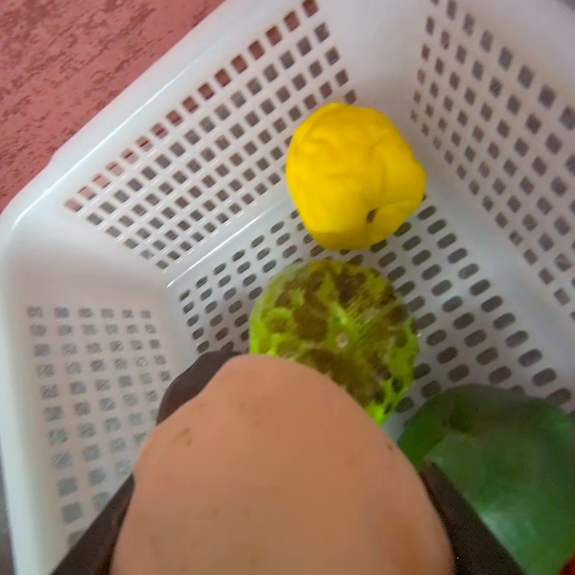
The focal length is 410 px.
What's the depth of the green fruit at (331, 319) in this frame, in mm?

Around 166 mm

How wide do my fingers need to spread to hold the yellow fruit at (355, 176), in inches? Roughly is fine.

Around 2 in

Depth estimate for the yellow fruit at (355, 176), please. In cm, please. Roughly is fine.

Around 18 cm

